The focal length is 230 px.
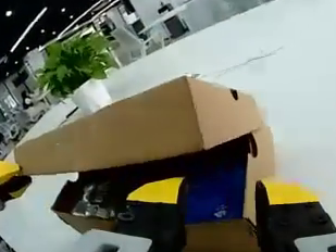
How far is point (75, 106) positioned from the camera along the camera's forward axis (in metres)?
1.246

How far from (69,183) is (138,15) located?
231.04 inches

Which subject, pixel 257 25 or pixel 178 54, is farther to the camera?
pixel 178 54

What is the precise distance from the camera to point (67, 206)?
325 millimetres

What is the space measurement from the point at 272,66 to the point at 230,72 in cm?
12.1

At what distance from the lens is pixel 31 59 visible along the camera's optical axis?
5.699m

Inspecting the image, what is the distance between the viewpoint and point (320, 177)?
0.700 feet

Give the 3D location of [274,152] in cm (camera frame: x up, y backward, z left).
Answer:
(-4.1, -28.5, -14.1)

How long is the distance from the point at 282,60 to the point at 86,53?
675 mm

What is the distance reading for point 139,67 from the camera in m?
1.170

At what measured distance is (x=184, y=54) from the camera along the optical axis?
2.973 feet

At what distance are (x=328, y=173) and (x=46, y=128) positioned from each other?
1396 millimetres

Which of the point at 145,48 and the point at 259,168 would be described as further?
the point at 145,48

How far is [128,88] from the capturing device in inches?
37.24

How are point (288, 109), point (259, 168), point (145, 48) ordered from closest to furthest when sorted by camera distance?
1. point (259, 168)
2. point (288, 109)
3. point (145, 48)

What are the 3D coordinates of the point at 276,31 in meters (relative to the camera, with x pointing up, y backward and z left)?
(0.279, -0.590, -0.326)

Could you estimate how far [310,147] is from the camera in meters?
0.252
